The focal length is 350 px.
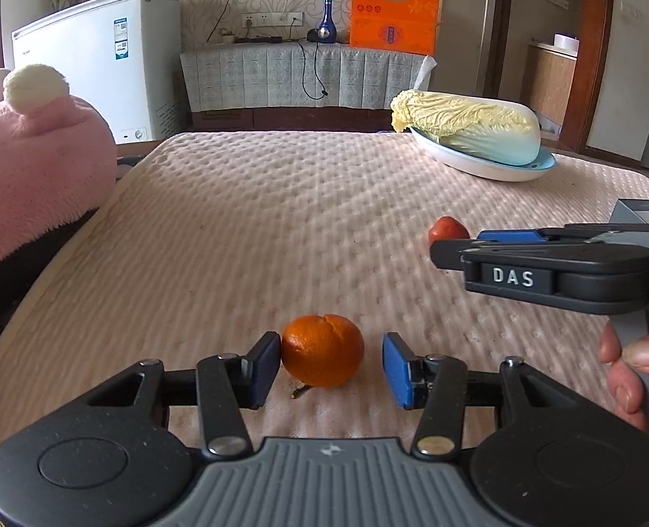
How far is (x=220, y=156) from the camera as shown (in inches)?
15.50

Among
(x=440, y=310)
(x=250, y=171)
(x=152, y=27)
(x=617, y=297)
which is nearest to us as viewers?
(x=617, y=297)

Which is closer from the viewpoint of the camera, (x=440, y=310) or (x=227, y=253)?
(x=440, y=310)

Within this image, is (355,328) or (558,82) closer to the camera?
(355,328)

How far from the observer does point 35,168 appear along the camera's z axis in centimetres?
19.0

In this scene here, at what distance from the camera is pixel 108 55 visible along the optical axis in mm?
1158

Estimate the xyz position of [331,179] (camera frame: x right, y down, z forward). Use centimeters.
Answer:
(0.7, -8.6, 35.3)

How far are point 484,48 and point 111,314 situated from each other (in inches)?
90.51

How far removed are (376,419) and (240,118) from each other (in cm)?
174.7

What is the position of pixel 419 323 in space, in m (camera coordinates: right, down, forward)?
(0.056, 0.036, 0.203)

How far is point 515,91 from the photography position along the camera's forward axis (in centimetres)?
294.5

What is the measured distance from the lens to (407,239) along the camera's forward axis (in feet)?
0.896

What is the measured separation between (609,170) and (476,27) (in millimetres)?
1721

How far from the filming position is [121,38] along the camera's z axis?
3.684 feet

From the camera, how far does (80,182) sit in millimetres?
228

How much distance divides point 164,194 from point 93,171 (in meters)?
0.083

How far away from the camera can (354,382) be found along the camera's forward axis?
17.2cm

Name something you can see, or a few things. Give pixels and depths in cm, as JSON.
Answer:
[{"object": "pink quilted desk", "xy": [286, 226], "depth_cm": 28.0}]
